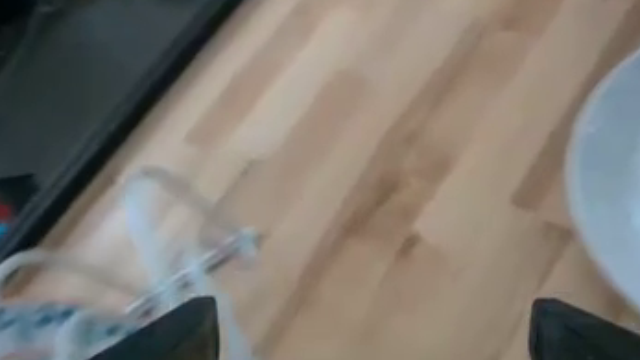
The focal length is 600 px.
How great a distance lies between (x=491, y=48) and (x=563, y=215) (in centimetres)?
14.4

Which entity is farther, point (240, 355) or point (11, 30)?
point (11, 30)

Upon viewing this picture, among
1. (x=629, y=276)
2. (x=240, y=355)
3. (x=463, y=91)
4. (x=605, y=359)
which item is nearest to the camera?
(x=605, y=359)

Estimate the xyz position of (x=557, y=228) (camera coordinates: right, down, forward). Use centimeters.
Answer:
(14.0, 2.8, 35.0)

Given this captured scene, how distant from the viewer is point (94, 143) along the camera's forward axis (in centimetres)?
51.2

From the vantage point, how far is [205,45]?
1.813 feet

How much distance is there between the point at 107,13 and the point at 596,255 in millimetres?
2163

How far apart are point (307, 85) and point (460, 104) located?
12.7 cm

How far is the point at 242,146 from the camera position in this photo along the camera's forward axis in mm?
472

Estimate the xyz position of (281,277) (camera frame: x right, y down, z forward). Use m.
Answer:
(-0.026, 0.066, 0.397)

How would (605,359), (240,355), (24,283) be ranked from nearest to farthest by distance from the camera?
(605,359), (240,355), (24,283)

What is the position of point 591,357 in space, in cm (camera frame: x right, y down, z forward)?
(3.9, 2.6, 8.4)

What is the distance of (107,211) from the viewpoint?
48.6cm

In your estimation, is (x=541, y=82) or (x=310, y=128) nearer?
(x=541, y=82)

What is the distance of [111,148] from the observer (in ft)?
1.69

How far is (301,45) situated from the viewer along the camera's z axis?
1.672ft

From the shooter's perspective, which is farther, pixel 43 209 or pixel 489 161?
pixel 43 209

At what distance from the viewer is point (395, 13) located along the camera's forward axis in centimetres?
49.0

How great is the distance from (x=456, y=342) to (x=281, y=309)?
0.377ft

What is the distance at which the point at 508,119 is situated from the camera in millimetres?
401

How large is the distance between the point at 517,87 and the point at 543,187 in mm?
81

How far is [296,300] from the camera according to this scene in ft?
1.26

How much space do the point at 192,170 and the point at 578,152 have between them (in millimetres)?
283
